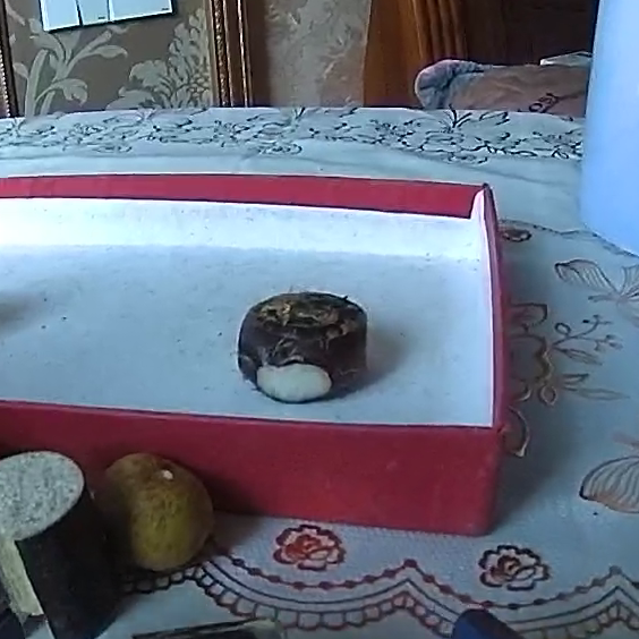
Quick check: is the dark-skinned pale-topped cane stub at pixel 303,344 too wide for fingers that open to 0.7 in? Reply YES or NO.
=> YES
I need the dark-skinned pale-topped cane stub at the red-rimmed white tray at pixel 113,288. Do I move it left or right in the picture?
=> Left
